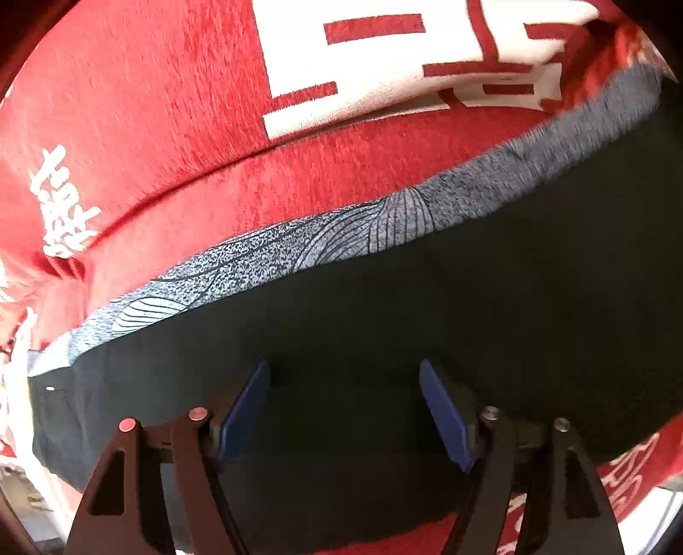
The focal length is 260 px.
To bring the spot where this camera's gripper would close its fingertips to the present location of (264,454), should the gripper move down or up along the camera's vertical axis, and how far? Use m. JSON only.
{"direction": "down", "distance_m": 0.046}

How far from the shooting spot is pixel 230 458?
0.215ft

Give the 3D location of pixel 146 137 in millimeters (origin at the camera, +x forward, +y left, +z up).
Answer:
(133, 152, 118)

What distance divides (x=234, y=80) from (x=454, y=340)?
0.21 metres

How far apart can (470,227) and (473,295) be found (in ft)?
0.12

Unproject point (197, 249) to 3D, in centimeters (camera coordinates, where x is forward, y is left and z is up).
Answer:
(17.4, 11.1, 3.1)

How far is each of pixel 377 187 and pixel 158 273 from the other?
0.603ft

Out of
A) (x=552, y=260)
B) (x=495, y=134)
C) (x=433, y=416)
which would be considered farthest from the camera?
(x=495, y=134)

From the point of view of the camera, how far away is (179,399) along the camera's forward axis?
124 millimetres

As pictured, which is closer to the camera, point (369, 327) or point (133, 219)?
point (369, 327)

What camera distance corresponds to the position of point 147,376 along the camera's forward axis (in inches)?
5.29

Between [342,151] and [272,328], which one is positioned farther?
[342,151]

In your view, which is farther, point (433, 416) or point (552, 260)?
point (552, 260)

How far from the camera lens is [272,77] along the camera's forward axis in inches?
5.19

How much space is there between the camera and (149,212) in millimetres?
212

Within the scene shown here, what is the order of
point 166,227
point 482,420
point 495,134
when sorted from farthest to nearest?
point 166,227 → point 495,134 → point 482,420

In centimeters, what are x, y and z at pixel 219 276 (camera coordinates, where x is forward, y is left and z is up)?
(13.3, 6.8, 0.8)

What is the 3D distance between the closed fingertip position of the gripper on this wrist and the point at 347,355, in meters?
0.01

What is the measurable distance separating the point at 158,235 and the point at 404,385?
0.23 metres

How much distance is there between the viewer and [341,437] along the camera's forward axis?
0.10m

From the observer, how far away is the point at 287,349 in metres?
0.12

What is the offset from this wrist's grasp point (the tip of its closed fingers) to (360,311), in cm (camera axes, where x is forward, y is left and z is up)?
(-0.7, -0.8, 2.5)

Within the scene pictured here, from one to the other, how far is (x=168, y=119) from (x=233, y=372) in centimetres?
18.3

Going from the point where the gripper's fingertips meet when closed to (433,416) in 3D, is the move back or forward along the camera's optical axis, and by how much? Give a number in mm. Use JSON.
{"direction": "back", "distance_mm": 39}

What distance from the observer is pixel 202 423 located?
0.218 feet

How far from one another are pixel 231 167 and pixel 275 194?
0.221 feet

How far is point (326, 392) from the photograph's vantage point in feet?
0.37
